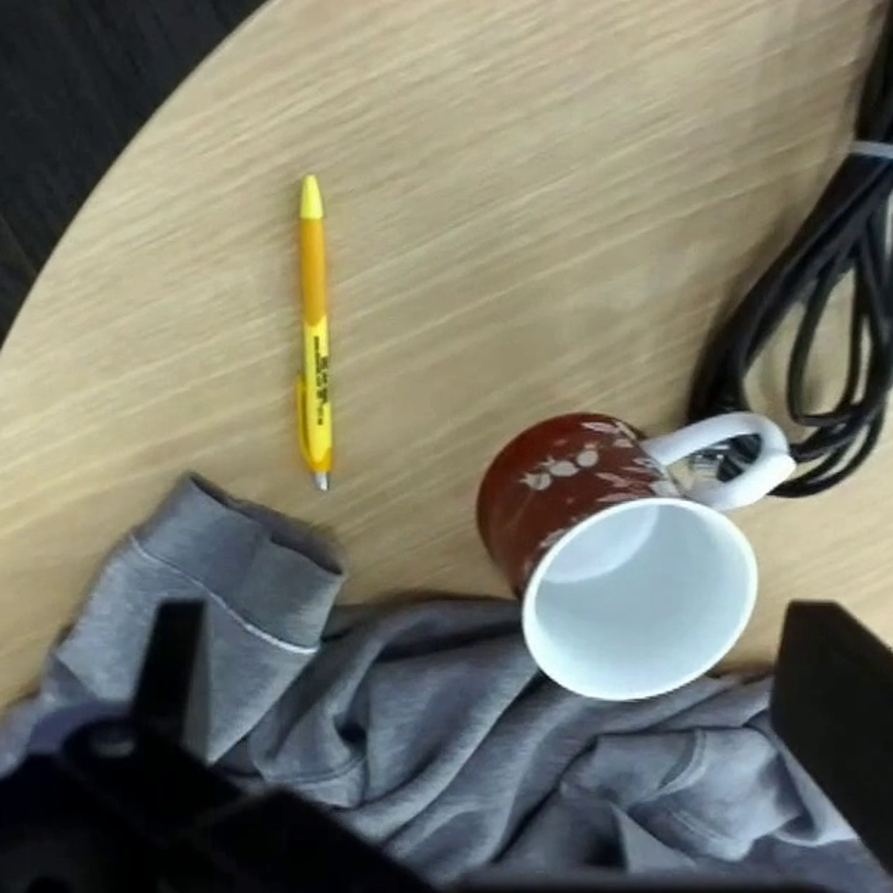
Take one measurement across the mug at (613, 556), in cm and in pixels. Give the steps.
Physical size ≈ 10.4 cm
Opposite edges: (491, 557), (754, 555)
Size in the image = sqrt((754 - 491)^2 + (557 - 555)^2) = 263 px
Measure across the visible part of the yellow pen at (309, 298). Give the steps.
Physical size ≈ 13.5 cm
Opposite edges: (305, 178), (317, 485)
Size in the image = sqrt((317 - 305)^2 + (485 - 178)^2) = 307 px
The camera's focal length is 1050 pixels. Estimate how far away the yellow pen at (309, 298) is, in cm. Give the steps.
Depth = focal length * physical size / size in the image = 1050 * 13.5 / 307 = 46.2 cm
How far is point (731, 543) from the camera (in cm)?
41.5
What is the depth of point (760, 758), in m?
0.514
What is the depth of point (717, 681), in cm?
51.4
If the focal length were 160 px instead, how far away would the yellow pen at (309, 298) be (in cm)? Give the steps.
Depth = focal length * physical size / size in the image = 160 * 13.5 / 307 = 7.0 cm
